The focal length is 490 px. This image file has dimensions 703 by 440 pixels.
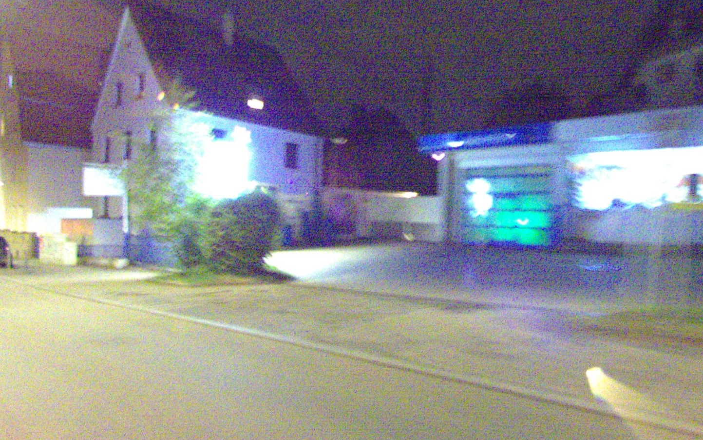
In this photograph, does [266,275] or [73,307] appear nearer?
[73,307]

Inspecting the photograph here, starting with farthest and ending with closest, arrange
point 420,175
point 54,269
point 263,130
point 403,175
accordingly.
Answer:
point 403,175 > point 420,175 > point 263,130 > point 54,269

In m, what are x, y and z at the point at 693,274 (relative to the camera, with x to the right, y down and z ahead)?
(7.79, 1.20, 10.76)

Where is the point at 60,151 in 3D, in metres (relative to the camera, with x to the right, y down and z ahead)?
(-18.28, -4.19, 31.34)

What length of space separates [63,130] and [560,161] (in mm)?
29895

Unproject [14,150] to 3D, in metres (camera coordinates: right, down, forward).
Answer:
(-21.81, -4.33, 32.36)

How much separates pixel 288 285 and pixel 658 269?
368 inches

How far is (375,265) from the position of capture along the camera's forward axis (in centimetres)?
1516

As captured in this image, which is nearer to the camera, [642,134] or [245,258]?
[245,258]

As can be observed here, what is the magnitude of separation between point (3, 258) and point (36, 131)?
33.9 ft

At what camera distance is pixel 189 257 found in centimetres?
1490

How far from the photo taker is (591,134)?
15668 mm

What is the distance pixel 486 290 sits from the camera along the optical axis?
10.7m

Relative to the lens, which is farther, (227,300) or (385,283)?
(385,283)

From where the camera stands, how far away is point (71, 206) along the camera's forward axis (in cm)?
3181

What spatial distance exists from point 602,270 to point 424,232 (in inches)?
390

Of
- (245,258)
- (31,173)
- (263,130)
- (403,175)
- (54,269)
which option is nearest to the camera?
(245,258)

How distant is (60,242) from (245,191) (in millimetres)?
15484

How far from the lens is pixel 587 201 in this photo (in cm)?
1687

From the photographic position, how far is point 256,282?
1341 centimetres

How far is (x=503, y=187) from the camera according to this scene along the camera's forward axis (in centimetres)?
1926

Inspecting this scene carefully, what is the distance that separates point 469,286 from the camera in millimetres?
11402

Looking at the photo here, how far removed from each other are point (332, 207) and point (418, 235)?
404cm
